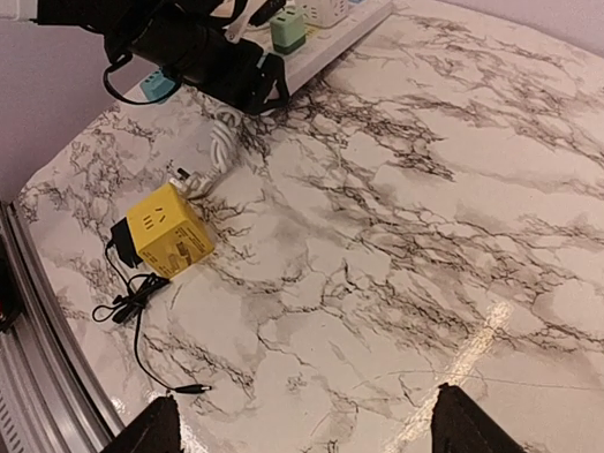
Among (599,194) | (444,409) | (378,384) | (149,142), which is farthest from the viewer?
(149,142)

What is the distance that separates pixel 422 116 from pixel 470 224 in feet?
0.48

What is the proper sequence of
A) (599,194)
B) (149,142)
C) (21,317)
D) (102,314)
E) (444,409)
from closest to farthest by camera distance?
(444,409) < (599,194) < (102,314) < (21,317) < (149,142)

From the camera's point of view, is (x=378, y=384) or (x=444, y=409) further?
(x=378, y=384)

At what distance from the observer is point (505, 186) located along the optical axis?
348 millimetres

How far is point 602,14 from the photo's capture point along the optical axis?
371 mm

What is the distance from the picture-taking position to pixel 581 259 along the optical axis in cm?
28.9

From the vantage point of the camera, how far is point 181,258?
1.228ft

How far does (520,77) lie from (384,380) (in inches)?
15.30

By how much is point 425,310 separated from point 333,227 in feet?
0.39

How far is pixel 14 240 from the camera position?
1.647ft

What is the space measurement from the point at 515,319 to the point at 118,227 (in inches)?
15.89

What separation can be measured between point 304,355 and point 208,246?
145 millimetres

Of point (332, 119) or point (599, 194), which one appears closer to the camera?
point (599, 194)

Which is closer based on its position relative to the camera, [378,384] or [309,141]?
[378,384]

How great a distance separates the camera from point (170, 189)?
37.2 centimetres

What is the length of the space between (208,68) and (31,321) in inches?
14.47

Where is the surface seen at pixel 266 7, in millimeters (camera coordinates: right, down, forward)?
(-37, -232, 378)

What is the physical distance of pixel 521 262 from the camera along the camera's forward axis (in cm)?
30.6

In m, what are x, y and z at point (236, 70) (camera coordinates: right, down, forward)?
(-0.063, -0.151, 0.363)

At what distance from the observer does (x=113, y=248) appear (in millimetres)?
431

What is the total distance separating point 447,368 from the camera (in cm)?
27.8

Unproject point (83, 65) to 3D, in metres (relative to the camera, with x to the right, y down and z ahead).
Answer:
(-0.399, -0.293, 0.611)
